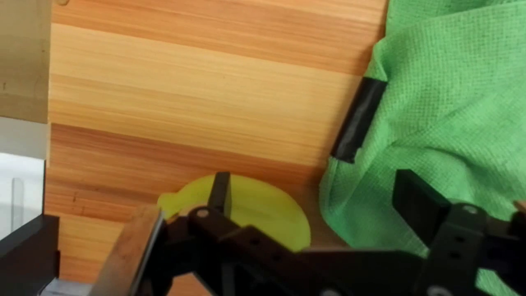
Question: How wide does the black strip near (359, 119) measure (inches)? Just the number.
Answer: 0.6

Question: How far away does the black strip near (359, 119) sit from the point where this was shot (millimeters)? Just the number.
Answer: 180

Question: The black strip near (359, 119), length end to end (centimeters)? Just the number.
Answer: 5.2

